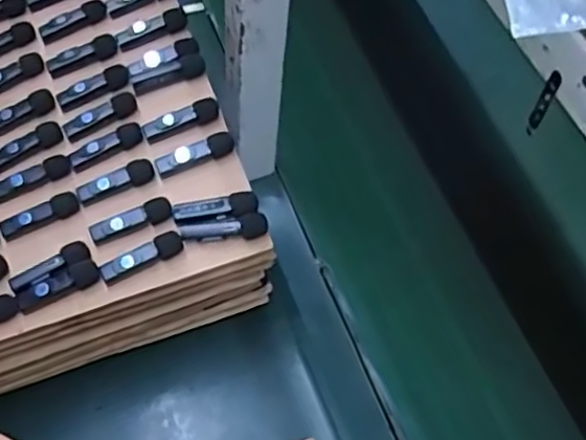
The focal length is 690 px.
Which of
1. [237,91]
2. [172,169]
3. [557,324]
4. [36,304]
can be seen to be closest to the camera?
[36,304]

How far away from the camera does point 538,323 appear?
771 millimetres

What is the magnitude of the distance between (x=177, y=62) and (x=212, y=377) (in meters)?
0.290

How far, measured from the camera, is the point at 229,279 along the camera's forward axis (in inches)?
22.08

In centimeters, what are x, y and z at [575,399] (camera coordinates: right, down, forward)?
(29.3, 19.1, 76.6)

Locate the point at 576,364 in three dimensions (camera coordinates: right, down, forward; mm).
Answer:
(292, 152, 762)

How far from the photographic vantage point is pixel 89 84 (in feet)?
1.903

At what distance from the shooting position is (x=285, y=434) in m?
0.634

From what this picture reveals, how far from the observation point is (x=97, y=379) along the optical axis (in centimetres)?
62.0

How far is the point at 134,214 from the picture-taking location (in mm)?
525

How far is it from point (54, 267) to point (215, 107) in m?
0.186

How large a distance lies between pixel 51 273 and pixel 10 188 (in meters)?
0.091

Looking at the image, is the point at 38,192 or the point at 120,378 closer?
the point at 38,192

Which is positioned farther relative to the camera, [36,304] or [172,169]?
[172,169]

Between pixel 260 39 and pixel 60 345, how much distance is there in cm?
29.9

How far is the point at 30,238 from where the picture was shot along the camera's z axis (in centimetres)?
53.1

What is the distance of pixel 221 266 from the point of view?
1.729 feet

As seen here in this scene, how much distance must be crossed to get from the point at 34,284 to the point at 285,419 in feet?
0.888

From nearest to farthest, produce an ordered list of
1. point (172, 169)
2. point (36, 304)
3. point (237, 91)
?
1. point (36, 304)
2. point (172, 169)
3. point (237, 91)

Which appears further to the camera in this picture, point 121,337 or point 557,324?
point 557,324

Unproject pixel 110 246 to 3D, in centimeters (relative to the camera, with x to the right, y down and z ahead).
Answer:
(-14.3, 2.1, 52.4)

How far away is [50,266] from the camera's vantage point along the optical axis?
0.506m

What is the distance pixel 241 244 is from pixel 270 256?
32mm
